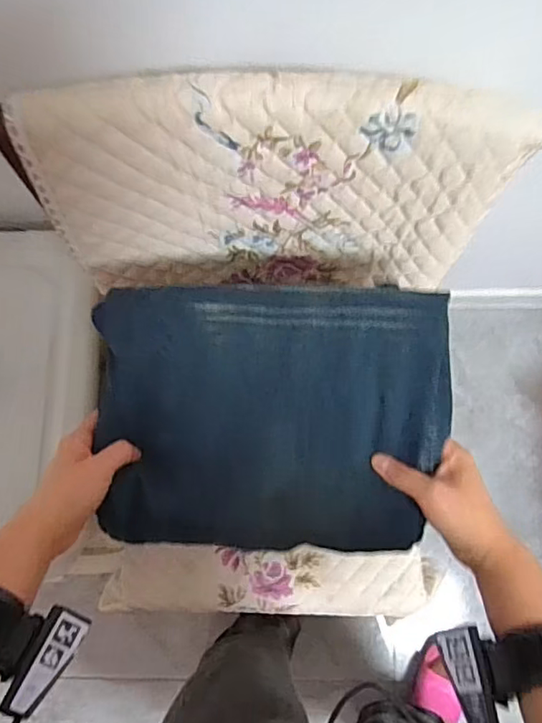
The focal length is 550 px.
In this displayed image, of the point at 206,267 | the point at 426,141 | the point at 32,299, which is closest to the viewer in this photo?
the point at 426,141

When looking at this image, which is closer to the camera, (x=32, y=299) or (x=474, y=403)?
(x=32, y=299)

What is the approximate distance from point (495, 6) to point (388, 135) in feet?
3.442

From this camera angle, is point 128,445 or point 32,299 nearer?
point 128,445

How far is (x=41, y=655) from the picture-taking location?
371 millimetres

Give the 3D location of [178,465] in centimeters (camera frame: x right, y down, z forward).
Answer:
(-7.7, 8.6, 45.9)

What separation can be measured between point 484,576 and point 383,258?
30.8cm

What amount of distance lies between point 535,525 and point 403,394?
919mm

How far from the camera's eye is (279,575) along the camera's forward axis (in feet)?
2.483

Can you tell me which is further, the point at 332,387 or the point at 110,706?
the point at 110,706

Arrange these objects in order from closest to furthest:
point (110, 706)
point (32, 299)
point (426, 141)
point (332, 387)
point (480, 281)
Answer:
point (426, 141)
point (332, 387)
point (32, 299)
point (110, 706)
point (480, 281)

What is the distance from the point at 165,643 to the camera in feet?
3.758

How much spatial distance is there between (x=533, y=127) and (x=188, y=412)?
1.123 ft

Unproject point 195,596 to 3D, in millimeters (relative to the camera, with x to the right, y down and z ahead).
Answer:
(-104, 324, 761)

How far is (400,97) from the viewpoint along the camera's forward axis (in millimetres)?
399

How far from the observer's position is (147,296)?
1.536 feet

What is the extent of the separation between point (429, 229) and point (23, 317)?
507 millimetres

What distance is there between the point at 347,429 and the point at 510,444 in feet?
2.922

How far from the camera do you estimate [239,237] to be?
1.828 ft

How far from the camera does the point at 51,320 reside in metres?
0.697

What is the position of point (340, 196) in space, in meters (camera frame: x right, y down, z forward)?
(0.061, -0.146, 0.490)

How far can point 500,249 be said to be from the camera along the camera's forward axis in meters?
1.461

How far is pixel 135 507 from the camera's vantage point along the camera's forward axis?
17.85 inches
